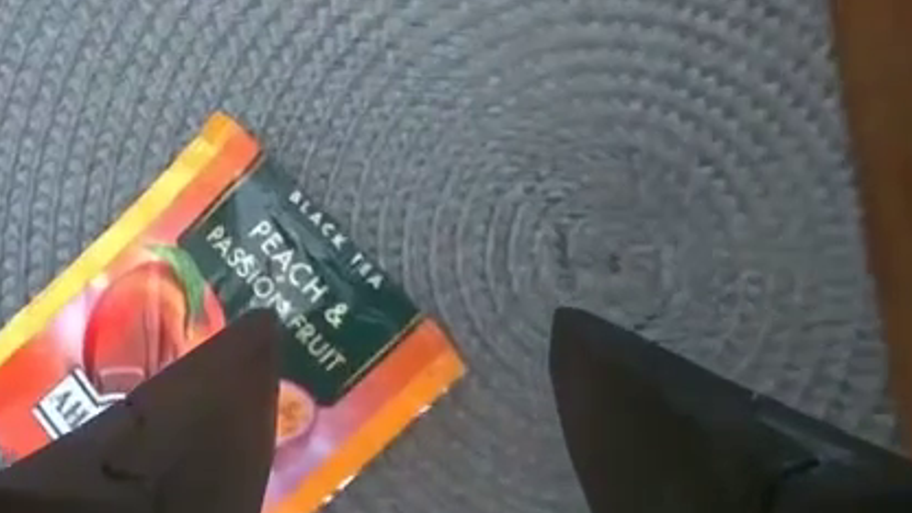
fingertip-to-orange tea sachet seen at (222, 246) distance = 2 inches
